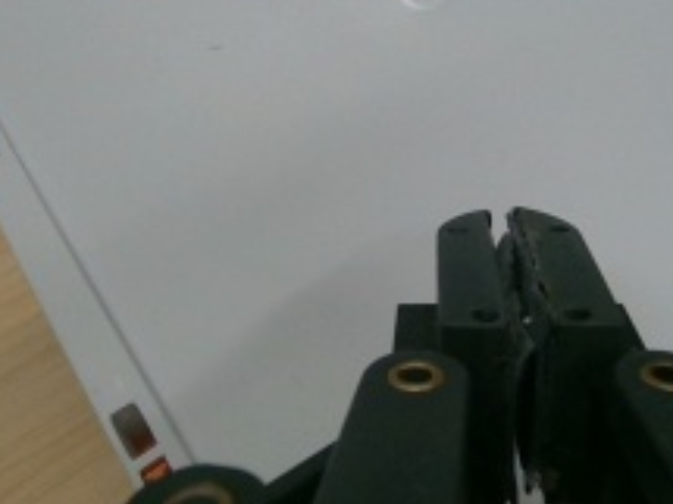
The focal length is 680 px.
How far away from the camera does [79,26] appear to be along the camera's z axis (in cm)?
18.9

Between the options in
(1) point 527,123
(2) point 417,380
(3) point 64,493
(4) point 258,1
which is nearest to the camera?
(2) point 417,380

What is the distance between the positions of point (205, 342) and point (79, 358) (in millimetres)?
23

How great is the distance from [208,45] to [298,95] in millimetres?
32

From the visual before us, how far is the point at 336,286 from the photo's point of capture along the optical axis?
5.34 inches

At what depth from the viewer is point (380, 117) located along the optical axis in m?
0.160

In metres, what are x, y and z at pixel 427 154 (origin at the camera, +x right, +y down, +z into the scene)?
(0.021, -0.022, 0.152)

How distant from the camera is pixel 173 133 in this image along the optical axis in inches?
6.45

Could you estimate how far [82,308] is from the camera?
13.9 centimetres

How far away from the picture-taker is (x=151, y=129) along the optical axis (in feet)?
0.541

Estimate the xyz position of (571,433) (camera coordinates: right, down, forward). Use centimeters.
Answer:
(2.7, 2.1, 7.5)

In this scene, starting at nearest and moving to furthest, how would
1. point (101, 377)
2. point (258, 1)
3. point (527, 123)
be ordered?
point (101, 377), point (527, 123), point (258, 1)

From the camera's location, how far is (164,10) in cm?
19.0

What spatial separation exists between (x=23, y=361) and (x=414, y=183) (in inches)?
9.79

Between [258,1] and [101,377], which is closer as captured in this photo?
[101,377]

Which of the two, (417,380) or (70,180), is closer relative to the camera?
(417,380)

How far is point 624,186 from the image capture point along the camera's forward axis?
0.462 ft

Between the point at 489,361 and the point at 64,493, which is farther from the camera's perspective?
the point at 64,493

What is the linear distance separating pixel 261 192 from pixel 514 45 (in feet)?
0.251

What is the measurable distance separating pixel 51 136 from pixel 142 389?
7.2cm

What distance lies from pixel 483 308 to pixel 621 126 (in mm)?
95

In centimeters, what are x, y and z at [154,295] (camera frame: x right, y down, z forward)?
(-3.5, 0.8, 13.9)

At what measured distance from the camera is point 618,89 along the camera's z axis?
0.157 metres
